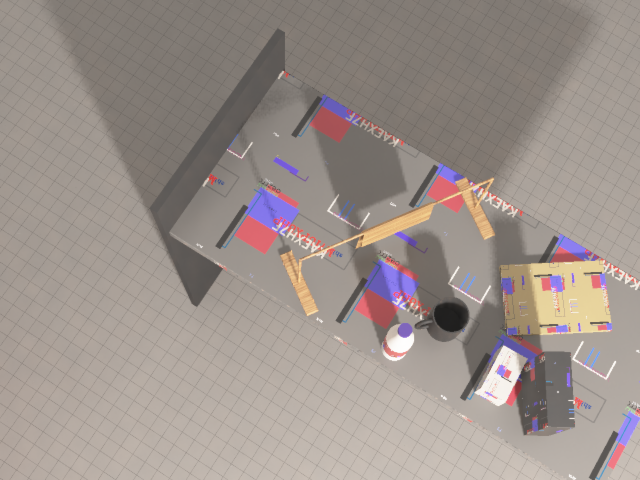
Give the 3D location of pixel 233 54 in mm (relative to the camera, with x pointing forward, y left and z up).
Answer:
(3432, 300, 643)

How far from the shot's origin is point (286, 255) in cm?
236.7

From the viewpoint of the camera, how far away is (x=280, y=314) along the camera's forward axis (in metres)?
3.189

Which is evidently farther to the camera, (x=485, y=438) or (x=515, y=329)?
(x=485, y=438)

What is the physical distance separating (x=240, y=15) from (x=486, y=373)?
5.751 feet

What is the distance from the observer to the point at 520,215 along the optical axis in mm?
2426

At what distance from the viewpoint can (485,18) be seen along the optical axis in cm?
350.1

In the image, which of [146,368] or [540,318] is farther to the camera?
[146,368]

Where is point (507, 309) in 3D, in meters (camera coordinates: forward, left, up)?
(2.345, -0.444, -0.165)

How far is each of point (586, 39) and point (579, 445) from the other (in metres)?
1.726

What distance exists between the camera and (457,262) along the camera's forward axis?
238.9cm

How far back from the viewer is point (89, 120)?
131.83 inches

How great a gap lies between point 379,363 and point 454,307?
8.63 inches

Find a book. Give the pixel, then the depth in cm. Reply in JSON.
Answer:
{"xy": [555, 298], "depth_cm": 235.6}

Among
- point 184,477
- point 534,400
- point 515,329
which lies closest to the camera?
point 534,400

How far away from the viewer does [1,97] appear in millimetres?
3361

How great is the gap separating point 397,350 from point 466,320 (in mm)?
187

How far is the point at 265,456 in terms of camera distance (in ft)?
10.059
